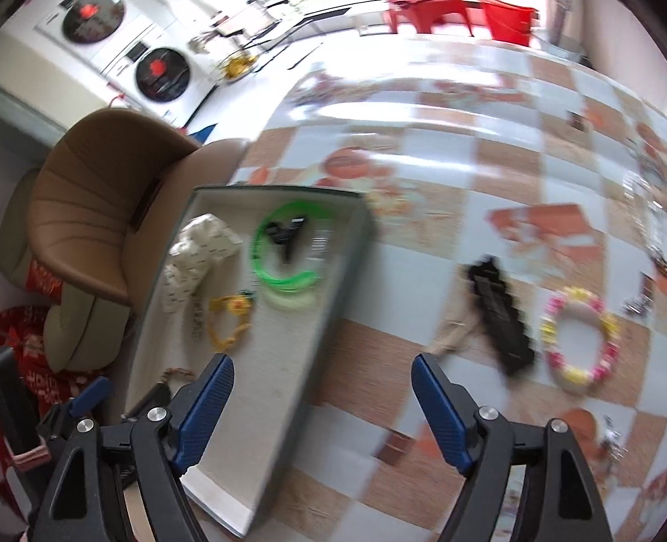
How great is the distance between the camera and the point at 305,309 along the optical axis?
21.3cm

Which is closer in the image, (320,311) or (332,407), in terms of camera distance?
(332,407)

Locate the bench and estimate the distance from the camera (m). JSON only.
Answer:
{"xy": [441, 159], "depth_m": 0.214}

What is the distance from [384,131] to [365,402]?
0.243 meters

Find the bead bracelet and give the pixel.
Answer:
(580, 334)

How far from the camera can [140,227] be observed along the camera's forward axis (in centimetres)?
62.1

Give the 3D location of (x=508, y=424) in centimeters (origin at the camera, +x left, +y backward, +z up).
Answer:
(-5.5, -6.3, -4.6)

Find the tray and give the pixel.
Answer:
(329, 294)

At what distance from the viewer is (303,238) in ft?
0.760

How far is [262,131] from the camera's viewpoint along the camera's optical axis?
32.3cm

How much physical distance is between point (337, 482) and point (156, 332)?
246 mm

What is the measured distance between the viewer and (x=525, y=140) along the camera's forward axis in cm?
18.8

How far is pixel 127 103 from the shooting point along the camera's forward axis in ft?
3.642

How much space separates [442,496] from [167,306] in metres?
0.272

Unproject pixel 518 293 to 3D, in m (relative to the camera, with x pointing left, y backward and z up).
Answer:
(-0.129, -0.160, -0.014)

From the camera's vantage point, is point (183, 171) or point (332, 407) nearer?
point (332, 407)

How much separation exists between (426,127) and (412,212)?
0.100 meters

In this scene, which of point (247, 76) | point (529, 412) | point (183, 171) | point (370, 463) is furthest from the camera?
point (247, 76)

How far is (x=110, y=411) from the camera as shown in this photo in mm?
1075

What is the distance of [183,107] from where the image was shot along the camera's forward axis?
5.382ft
